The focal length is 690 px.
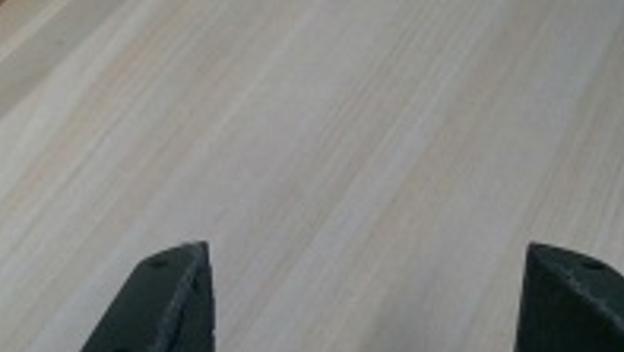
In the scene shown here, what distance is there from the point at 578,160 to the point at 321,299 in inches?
3.08

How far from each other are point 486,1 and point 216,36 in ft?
0.26

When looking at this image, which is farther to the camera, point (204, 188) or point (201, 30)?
point (201, 30)

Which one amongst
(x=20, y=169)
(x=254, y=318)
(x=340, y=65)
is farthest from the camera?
(x=340, y=65)

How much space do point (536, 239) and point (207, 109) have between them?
0.09 metres

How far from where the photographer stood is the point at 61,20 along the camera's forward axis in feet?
0.67

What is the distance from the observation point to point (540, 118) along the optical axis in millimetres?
188

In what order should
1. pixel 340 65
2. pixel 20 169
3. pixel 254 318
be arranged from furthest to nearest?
1. pixel 340 65
2. pixel 20 169
3. pixel 254 318

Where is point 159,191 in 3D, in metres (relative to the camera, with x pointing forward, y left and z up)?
(0.173, 0.038, -0.004)

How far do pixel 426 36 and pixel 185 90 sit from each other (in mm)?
70

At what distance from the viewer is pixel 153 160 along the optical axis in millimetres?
178

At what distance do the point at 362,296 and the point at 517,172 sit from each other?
0.177ft

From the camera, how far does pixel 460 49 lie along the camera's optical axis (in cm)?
20.1

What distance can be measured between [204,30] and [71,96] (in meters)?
0.04

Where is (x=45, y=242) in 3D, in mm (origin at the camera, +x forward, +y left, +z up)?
(164, 64, -16)

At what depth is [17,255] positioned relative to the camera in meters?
0.16

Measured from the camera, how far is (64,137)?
18.1cm

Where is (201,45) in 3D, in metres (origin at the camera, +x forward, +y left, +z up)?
(0.200, 0.031, 0.036)

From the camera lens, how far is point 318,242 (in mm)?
166

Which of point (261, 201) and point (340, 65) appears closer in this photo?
point (261, 201)

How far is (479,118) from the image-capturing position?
18.8 cm

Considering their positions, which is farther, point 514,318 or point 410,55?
point 410,55

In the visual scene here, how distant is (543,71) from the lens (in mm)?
197
